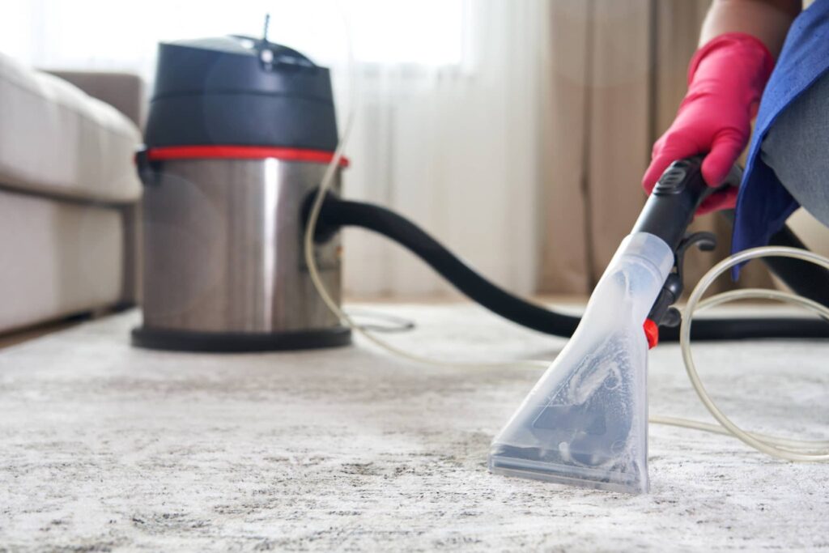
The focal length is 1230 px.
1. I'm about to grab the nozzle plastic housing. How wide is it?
Approx. 0.10 m
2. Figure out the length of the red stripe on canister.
Approx. 0.32 m
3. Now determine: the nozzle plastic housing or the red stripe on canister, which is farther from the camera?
The red stripe on canister
